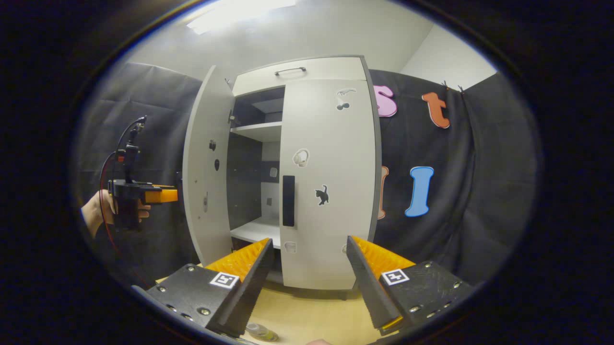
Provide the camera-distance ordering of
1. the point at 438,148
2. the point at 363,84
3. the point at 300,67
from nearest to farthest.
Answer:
1. the point at 363,84
2. the point at 300,67
3. the point at 438,148

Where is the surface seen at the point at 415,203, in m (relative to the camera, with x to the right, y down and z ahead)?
(0.607, 0.174, 0.704)

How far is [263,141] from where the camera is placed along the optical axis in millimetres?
814

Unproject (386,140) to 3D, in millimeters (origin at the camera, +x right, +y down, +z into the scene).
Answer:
(407, -212, 706)

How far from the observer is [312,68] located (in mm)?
445

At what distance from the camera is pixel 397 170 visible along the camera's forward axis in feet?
2.338

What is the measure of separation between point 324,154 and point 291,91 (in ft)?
0.797

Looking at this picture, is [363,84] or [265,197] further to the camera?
[265,197]

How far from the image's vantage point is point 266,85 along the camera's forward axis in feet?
1.626

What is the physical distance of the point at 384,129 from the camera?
0.699 metres

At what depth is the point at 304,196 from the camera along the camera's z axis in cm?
39.9

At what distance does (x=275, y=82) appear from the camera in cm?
48.6

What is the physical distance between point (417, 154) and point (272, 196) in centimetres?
86.6

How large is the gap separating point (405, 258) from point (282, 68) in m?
1.379

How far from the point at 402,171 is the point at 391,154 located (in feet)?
0.392

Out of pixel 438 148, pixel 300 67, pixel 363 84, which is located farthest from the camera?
pixel 438 148

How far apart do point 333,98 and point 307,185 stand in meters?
0.275

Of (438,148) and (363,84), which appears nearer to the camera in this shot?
(363,84)

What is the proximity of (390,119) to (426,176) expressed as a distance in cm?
40.8

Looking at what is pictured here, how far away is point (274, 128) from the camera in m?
0.556

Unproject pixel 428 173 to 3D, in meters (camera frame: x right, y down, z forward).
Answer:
(0.666, -0.019, 0.666)

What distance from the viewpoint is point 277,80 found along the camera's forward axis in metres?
0.484

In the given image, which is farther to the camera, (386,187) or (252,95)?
(386,187)
